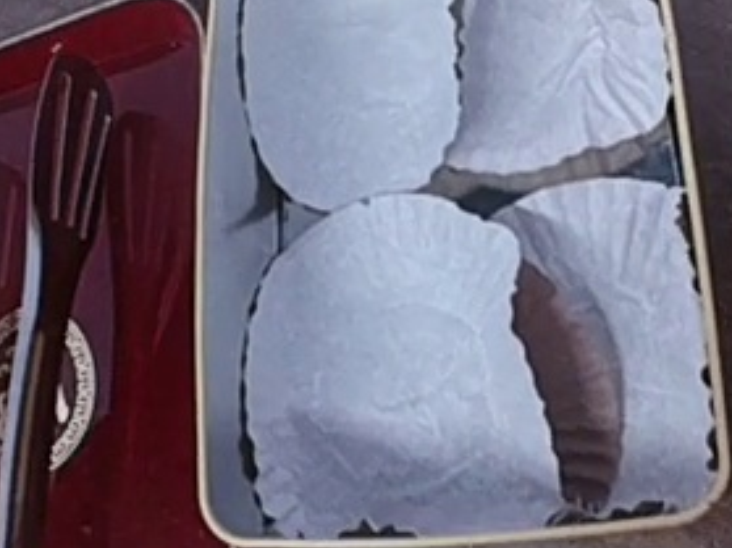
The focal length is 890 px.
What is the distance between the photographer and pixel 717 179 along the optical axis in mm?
222

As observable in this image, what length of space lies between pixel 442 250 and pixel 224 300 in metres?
0.056

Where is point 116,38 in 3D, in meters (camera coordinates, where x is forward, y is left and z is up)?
(0.291, 0.087, 0.079)

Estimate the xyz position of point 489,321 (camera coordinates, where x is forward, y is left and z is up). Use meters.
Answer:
(0.216, -0.030, -0.012)

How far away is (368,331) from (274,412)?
0.034m

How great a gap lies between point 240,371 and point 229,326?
0.011m

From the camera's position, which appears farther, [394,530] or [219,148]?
[219,148]

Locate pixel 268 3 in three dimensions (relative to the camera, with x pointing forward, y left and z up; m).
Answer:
(0.257, 0.030, 0.079)

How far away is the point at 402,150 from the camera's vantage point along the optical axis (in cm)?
23.9

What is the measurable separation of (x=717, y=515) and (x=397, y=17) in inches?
6.39

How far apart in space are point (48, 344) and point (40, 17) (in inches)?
5.64

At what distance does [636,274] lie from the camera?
216 mm

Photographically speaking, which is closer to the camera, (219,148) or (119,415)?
(219,148)

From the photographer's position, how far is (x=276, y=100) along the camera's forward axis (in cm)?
25.3

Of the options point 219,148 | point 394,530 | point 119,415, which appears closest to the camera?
point 394,530

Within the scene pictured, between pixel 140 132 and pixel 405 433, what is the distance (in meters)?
0.136

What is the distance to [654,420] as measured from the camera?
0.206 metres

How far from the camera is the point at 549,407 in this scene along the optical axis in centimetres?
21.6

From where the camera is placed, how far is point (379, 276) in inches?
9.10

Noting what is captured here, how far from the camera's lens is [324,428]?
23.3 centimetres

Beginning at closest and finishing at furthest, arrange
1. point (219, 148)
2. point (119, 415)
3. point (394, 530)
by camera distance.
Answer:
1. point (394, 530)
2. point (219, 148)
3. point (119, 415)

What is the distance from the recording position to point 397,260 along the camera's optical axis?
0.229 metres
